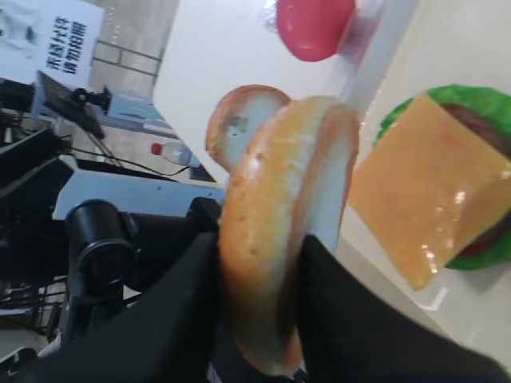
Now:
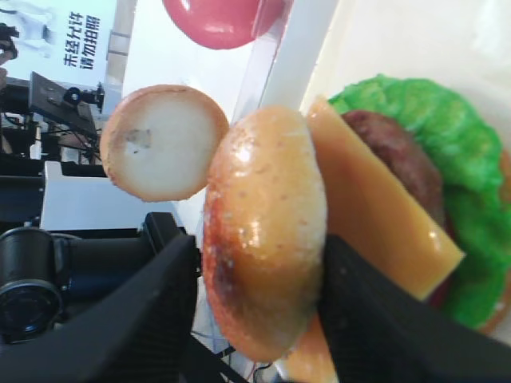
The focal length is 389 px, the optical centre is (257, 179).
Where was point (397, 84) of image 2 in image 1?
[468, 90]
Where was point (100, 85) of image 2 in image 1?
[105, 89]
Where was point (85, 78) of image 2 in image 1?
[66, 82]
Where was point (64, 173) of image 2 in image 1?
[79, 167]
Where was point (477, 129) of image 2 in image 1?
out of view
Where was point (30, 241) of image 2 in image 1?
[103, 211]
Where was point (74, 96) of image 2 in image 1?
[82, 96]
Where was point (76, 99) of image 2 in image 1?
[83, 99]
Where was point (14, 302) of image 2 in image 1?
[100, 259]
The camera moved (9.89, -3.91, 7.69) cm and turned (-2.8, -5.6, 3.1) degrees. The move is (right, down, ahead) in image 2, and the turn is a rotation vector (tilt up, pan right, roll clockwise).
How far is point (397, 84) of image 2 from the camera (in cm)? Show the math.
In image 1: (468, 90)
Lens distortion: small
Corrected for the turn = (468, 90) rotated by (2.8, 5.6, -3.1) degrees = (517, 50)
Shift in x = 517 - 397 = 120 px
Pixels from centre = 517 - 257 = 260 px
Depth = (focal length × move right - pixels from centre × move ahead) / shift = (389 × 9.89 - 260 × 7.69) / 120 = (3847.21 - 1999.4) / 120 = 1847.81 / 120 = 15.4 cm
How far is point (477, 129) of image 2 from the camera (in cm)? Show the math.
In image 1: out of view, so can't triangulate
Depth ≈ 13.2 cm
